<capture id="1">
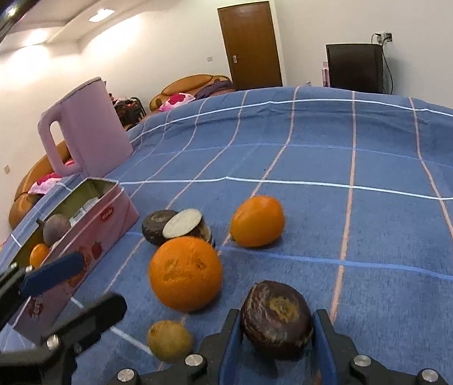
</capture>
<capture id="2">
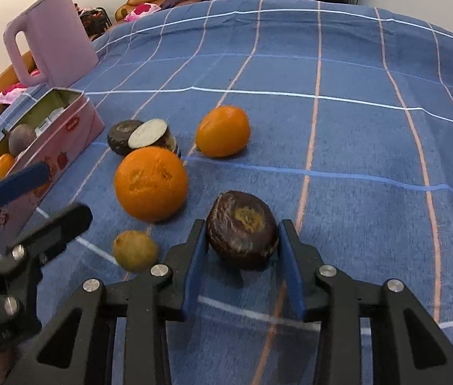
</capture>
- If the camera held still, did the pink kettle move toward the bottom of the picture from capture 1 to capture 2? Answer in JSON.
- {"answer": "no"}
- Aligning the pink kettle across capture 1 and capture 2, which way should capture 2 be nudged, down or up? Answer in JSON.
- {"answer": "down"}
